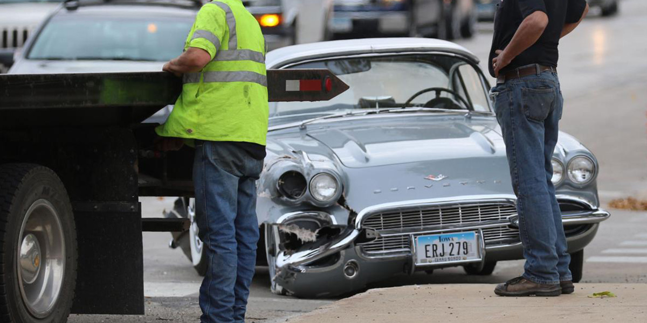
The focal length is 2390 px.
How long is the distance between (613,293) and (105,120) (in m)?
3.00

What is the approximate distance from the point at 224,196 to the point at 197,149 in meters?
0.23

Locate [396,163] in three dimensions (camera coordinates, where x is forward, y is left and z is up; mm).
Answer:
(13344, -407, -14)

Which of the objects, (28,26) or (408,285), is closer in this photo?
(408,285)

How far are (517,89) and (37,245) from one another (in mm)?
2865

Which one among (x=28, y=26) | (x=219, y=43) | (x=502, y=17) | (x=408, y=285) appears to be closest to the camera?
(x=219, y=43)

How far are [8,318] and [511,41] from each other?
3.28 meters

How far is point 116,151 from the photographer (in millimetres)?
10375

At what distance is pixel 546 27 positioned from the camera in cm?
1152

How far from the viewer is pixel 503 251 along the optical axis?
43.3 feet

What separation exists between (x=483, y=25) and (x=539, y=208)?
51291mm

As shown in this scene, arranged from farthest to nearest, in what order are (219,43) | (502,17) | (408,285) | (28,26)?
(28,26) → (408,285) → (502,17) → (219,43)

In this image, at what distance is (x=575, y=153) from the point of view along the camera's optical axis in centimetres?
1387

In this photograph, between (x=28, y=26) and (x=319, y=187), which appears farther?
(x=28, y=26)

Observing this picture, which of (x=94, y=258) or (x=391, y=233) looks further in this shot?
(x=391, y=233)

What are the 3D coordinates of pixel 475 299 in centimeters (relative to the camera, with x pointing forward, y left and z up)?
(1179, -75, -68)

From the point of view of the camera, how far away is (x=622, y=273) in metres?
15.0

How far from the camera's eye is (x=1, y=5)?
32719mm

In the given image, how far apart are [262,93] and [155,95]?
0.56 metres

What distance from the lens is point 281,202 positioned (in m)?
13.1

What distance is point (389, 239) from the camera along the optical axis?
1296cm

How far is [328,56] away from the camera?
15484mm

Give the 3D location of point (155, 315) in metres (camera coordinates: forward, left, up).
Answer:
(12.04, 0.85, -0.78)
